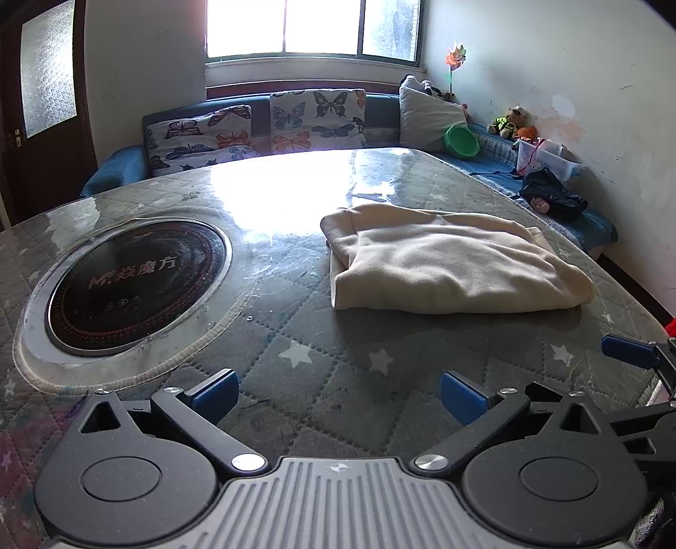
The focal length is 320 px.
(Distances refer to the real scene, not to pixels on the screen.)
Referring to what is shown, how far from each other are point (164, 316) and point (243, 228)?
0.502ft

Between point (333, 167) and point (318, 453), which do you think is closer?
point (318, 453)

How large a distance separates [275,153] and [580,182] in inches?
77.62

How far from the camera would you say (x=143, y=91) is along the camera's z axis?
49.73 inches

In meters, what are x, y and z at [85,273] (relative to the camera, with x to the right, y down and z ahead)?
(-0.303, -0.029, 0.279)

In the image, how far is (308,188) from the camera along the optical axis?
17.79 inches

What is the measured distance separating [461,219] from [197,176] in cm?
45.4

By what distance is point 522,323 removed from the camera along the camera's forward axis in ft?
0.83

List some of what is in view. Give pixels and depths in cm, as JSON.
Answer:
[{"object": "round black cooktop inset", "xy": [135, 287], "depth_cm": 26.7}, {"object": "butterfly cushions", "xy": [232, 132], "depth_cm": 148.6}, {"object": "cream folded garment", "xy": [448, 266], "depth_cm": 26.9}]

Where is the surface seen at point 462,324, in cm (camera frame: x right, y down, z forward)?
(10.2, 2.3, 24.8)

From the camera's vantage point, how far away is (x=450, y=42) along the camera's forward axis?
2014 millimetres

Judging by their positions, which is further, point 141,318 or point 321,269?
point 321,269

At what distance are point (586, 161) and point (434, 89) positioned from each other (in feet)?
4.13

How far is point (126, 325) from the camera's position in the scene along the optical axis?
8.99 inches

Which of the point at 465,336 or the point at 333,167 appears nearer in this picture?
the point at 465,336

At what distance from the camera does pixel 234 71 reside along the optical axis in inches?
74.13

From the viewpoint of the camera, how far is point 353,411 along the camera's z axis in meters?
0.19

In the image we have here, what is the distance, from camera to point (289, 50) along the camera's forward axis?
203.4 cm
